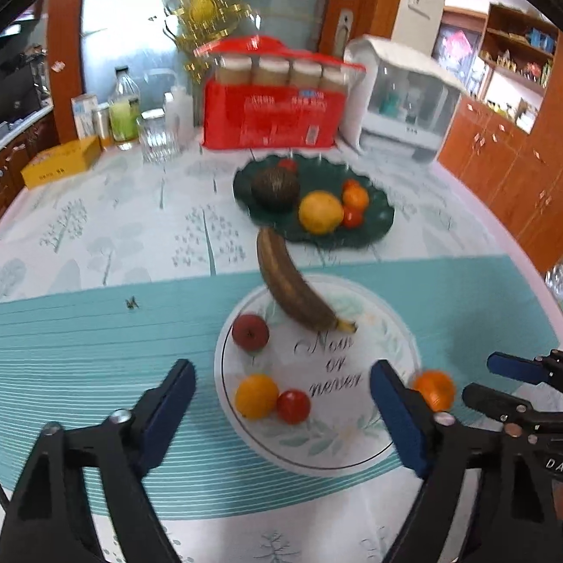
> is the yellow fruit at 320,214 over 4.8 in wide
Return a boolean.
False
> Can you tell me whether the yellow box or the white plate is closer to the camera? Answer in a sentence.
Out of the yellow box and the white plate, closest to the camera is the white plate.
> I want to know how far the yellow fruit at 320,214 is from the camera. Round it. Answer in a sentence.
From where the picture was taken, the yellow fruit at 320,214 is about 12 in away.
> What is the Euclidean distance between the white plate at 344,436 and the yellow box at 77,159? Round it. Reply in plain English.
Straight-line distance, the white plate at 344,436 to the yellow box at 77,159: 25 in.
